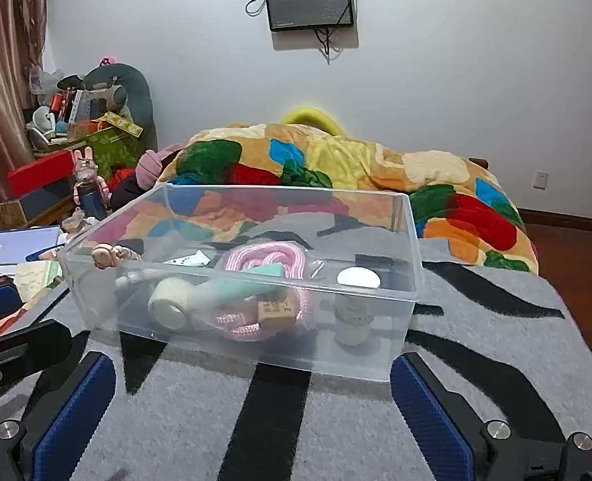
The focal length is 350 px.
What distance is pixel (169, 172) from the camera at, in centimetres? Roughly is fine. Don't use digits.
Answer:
Eighty-two centimetres.
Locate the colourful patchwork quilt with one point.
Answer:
(342, 160)
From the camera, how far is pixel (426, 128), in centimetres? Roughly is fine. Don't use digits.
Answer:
One hundred sixty-two centimetres.
